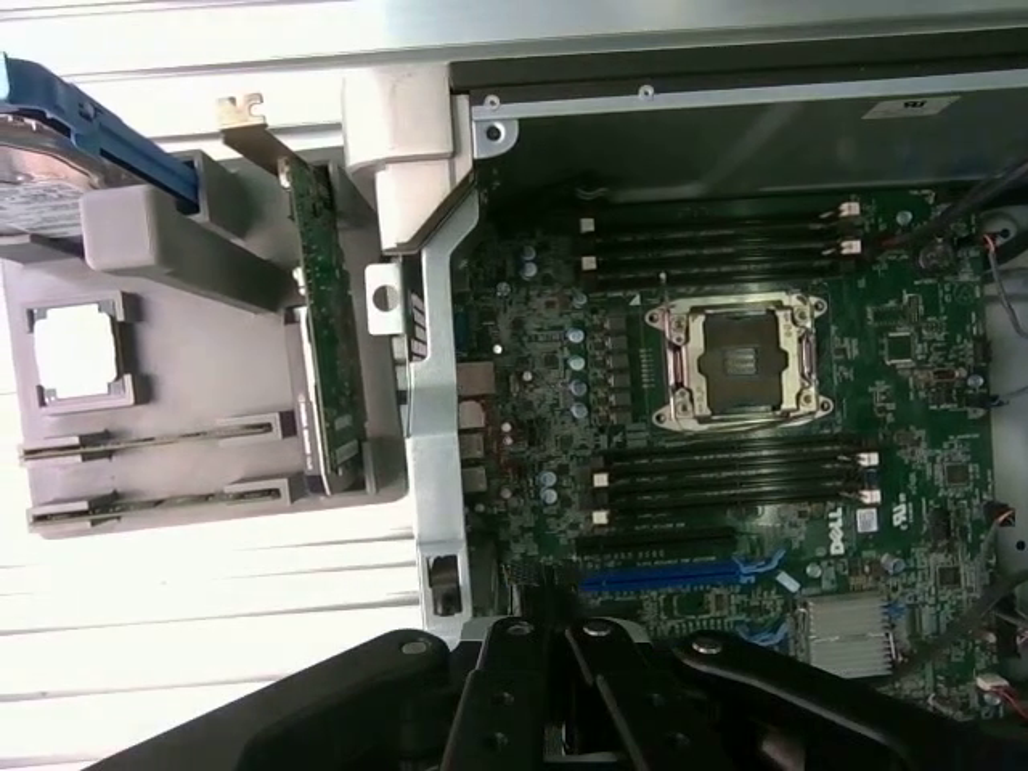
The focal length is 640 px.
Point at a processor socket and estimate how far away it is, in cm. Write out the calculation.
Position in the image: (739, 362)
Opposite edges: (665, 366), (814, 357)
Span in pixels = sqrt((814 - 665)**2 + (366 - 357)**2) = 149 px
Real span ~ 8.4 cm
Distance = focal length * real span / span in pixels = 640 * 8.4 / 149 = 36.1 cm
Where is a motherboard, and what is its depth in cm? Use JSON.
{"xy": [948, 466], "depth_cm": 35.7}
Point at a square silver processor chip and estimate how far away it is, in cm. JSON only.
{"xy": [79, 349], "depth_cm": 34.8}
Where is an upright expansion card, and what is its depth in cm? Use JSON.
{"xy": [320, 336], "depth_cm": 29.4}
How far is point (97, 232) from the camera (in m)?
0.225
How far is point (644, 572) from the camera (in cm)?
35.5
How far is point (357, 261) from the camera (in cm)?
36.3
